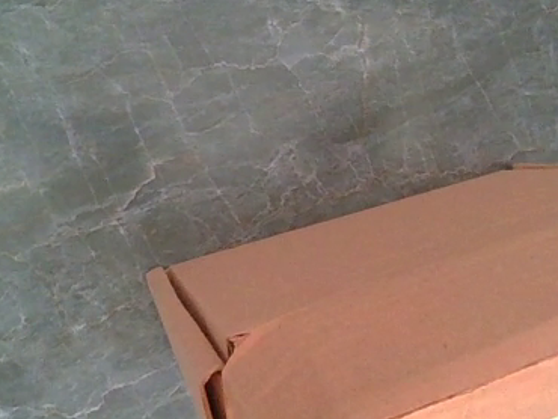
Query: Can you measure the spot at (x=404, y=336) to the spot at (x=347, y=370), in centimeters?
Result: 1.3
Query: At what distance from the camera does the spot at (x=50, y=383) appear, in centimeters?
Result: 19.9
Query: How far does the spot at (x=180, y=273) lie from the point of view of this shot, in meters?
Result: 0.191
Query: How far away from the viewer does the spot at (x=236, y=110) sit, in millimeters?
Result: 210
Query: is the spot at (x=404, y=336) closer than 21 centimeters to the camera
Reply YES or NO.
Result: YES
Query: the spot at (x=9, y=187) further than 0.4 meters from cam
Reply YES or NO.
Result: NO
